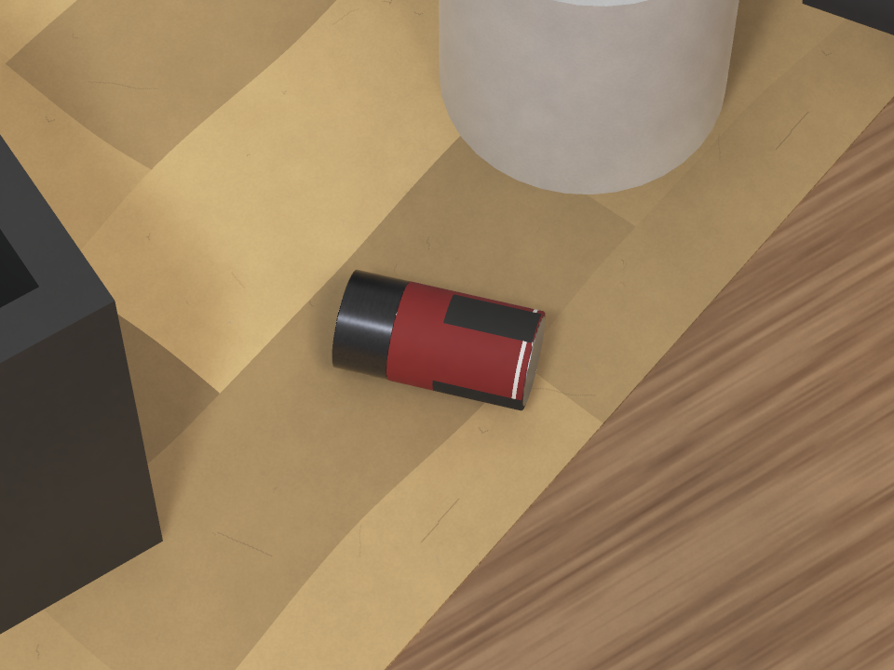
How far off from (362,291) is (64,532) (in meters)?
0.099

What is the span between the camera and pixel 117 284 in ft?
2.492

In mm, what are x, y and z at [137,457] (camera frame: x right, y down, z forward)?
(-73, 29, 680)

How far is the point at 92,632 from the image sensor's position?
27.98 inches

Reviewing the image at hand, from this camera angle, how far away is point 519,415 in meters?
0.740

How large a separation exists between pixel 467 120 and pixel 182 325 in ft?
0.309

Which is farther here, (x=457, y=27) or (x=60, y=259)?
(x=457, y=27)

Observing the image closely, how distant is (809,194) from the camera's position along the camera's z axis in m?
0.775

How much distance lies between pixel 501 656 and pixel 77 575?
4.18 inches

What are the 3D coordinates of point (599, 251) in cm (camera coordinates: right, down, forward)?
(4.0, -2.2, 76.4)

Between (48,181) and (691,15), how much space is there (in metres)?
0.182

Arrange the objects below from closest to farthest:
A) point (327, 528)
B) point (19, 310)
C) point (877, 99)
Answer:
point (19, 310), point (327, 528), point (877, 99)

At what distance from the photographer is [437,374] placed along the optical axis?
726 millimetres

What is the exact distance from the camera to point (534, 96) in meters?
0.738

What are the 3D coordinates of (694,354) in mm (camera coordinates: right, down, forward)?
(64, 5, 750)

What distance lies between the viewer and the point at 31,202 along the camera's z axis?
631 mm

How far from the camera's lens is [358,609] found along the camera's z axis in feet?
2.341

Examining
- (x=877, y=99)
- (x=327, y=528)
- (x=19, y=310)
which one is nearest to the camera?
(x=19, y=310)

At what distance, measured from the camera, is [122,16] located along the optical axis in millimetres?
802

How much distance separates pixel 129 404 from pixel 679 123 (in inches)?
7.14

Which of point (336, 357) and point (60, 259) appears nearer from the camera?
point (60, 259)
